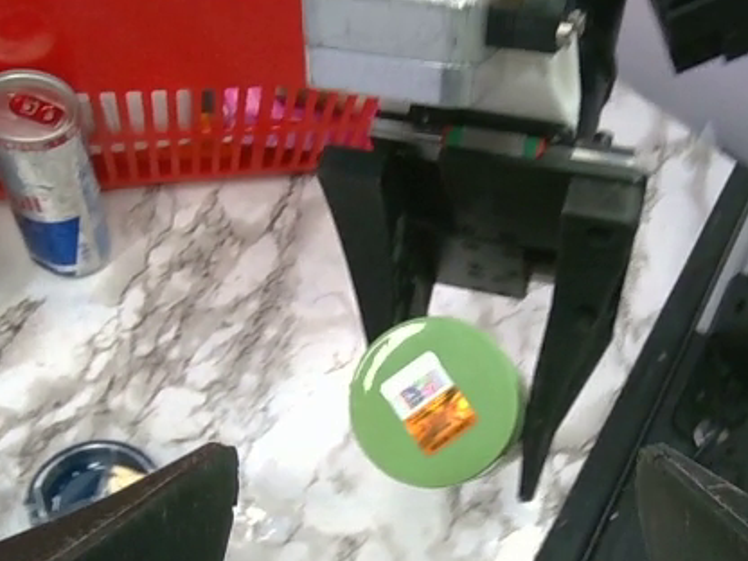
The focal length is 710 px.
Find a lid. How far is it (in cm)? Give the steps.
Location: (434, 396)
Endpoints: (374, 342), (494, 462)
Apparent size = sqrt((494 - 374)^2 + (462 - 342)^2) = 170 px
Real size: about 4.9 cm
Depth = focal length * real size / apparent size = 710 * 4.9 / 170 = 20.5 cm
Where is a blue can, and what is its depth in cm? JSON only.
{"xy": [26, 110], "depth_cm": 37.5}
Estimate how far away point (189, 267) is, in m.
0.510
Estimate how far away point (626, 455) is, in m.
0.555
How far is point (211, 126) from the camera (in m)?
0.483
